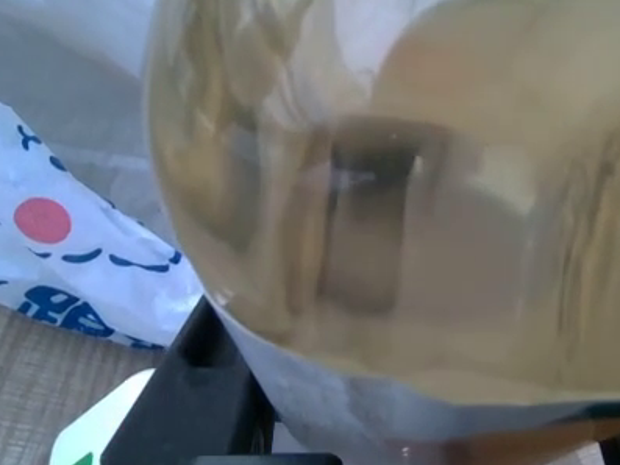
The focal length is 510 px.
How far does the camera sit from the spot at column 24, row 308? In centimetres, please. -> 19.3 cm.
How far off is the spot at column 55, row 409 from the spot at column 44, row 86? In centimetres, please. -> Somewhere around 16.6 cm.
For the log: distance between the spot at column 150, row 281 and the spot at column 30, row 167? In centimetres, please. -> Looks like 4.9 cm.
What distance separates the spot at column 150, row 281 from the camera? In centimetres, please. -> About 17.8 cm.
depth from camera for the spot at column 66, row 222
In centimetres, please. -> The spot at column 66, row 222 sits about 16.6 cm away.
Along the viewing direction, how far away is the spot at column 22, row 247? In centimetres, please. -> Roughly 17.3 cm from the viewpoint.
